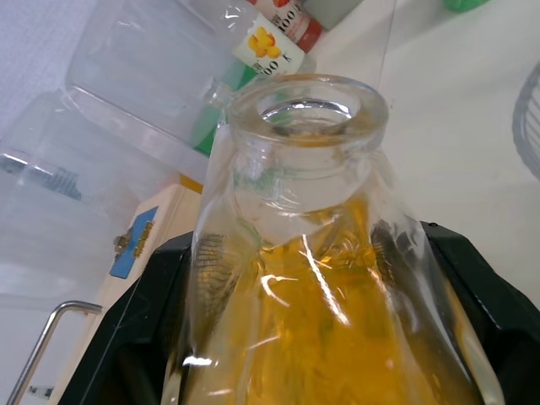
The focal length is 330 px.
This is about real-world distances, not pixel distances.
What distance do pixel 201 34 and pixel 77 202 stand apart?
10.18 inches

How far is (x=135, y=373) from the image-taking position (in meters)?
0.057

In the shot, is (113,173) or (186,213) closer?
(186,213)

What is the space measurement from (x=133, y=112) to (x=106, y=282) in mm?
194

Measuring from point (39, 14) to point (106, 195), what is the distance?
268 millimetres

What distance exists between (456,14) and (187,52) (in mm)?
294

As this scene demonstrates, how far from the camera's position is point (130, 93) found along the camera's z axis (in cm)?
37.3

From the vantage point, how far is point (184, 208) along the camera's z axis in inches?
9.37

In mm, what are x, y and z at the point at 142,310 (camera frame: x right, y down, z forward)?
(-22, 19, 58)

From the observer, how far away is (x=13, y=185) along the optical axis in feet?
0.981

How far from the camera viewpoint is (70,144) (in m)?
0.335

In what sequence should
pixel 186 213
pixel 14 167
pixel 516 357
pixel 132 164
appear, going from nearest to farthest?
pixel 516 357, pixel 186 213, pixel 14 167, pixel 132 164

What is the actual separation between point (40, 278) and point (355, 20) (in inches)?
18.31

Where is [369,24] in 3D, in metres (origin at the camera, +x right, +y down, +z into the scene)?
(0.118, -0.209, 0.388)

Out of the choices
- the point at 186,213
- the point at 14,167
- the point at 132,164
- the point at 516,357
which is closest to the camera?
the point at 516,357

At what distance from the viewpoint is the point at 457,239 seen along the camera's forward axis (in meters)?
0.071

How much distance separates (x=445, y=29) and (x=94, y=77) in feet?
1.138

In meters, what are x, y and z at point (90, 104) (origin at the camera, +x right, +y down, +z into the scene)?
(-0.196, -0.107, 0.361)

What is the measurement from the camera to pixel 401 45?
319 millimetres

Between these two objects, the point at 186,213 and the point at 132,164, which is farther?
the point at 132,164

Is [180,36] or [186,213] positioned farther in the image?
[180,36]

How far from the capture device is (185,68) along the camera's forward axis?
40.7 cm

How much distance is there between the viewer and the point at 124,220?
0.341 m
